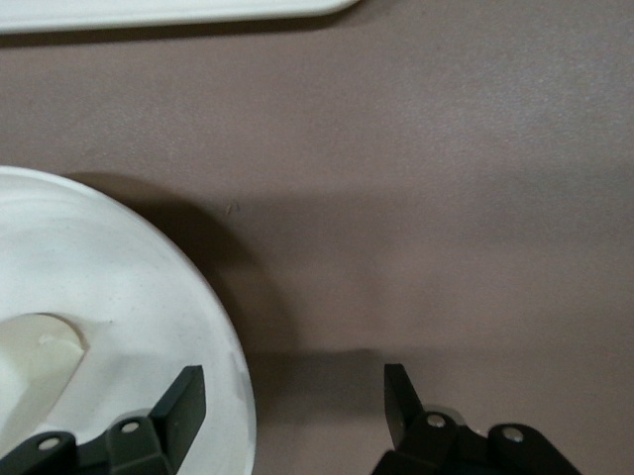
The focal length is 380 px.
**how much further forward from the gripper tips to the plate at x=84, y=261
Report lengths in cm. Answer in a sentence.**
Only counting the approach direction, the plate at x=84, y=261 is forward of the fingertip plane by 1.0 cm.

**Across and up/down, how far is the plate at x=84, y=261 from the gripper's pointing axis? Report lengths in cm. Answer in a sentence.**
To line the gripper up with the plate at x=84, y=261 in its own frame, it should move 9.2 cm to the left and 4.9 cm up.

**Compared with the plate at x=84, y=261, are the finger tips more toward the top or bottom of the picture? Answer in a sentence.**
The finger tips are closer to the bottom edge than the plate at x=84, y=261.

